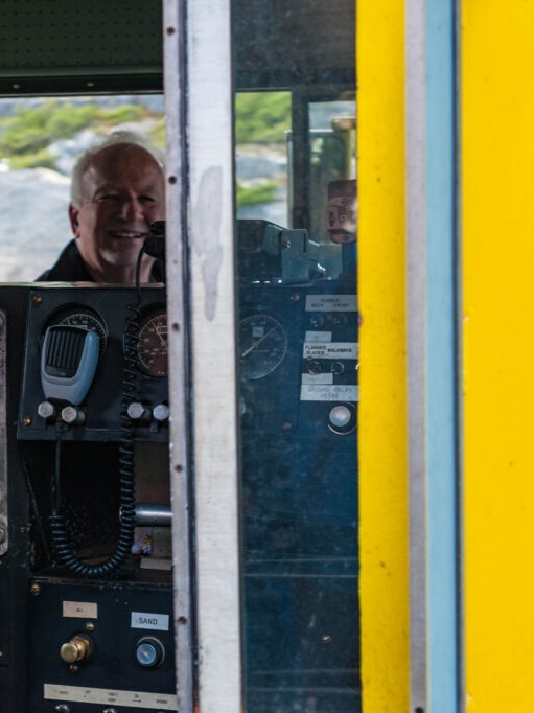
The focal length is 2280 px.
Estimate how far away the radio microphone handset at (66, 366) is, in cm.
251.7
